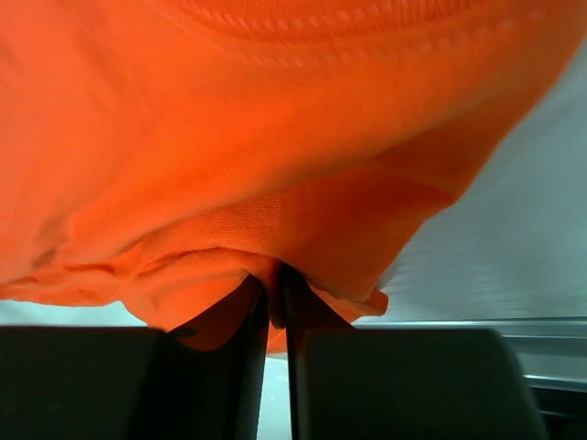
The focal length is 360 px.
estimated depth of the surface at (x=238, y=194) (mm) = 109
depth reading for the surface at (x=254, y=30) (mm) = 81
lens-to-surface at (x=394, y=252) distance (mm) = 112
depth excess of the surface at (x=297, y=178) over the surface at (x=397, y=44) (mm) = 27
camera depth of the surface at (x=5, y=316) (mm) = 477
